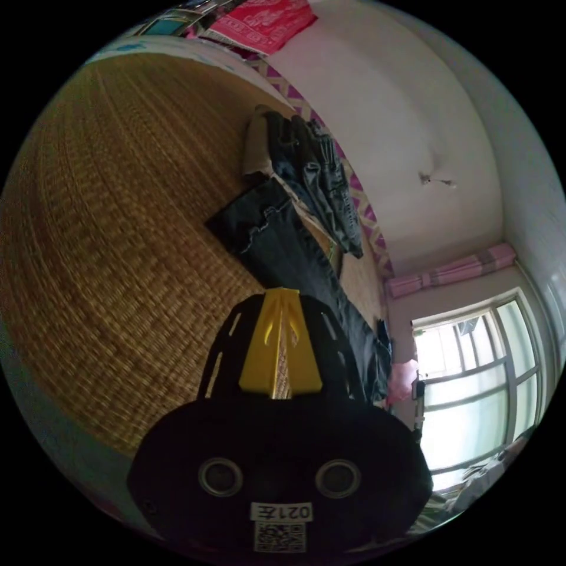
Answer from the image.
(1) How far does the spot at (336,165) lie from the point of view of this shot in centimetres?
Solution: Approximately 30.6 cm.
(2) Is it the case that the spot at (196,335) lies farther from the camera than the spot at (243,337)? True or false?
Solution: True.
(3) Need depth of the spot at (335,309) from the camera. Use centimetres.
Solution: Approximately 46.0 cm.
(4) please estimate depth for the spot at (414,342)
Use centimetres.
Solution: Approximately 165.6 cm.
